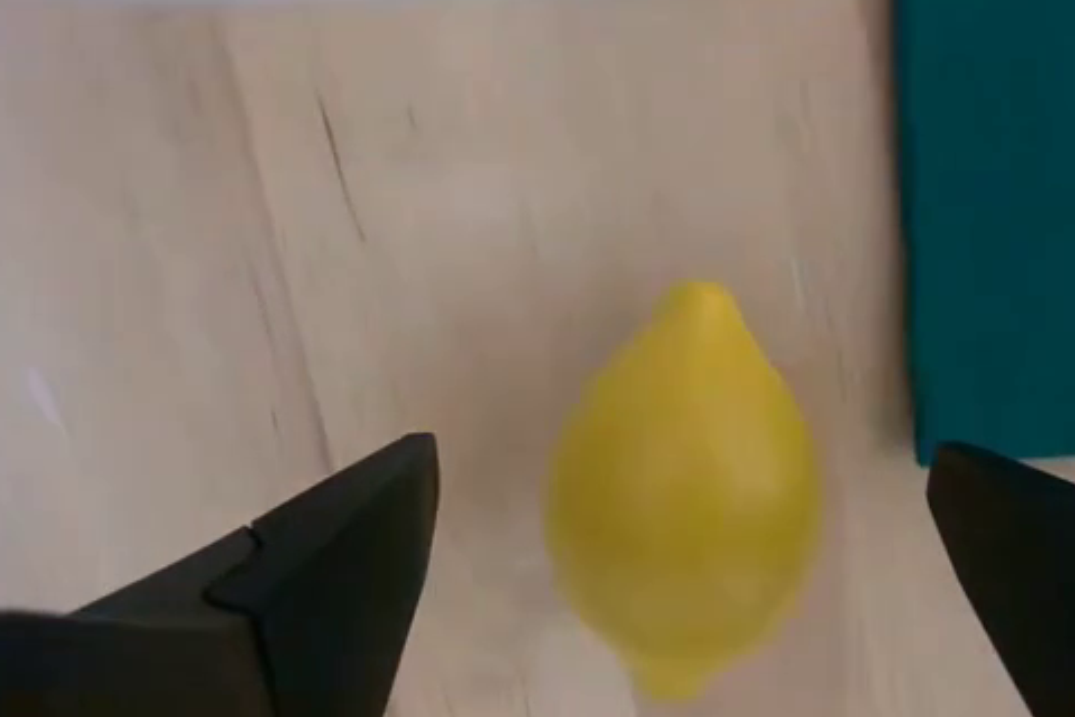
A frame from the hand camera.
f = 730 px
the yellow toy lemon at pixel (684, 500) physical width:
4.6 centimetres
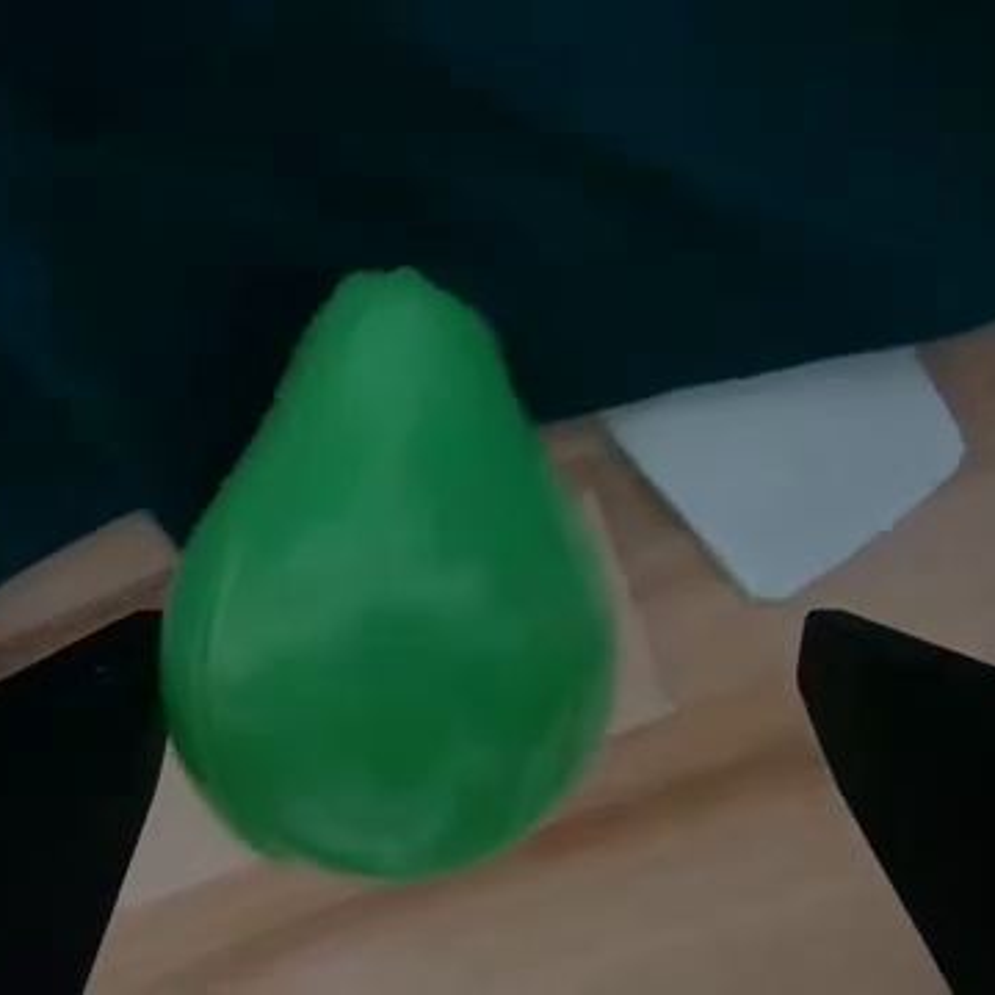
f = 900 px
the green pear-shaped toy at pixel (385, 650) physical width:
4.8 centimetres
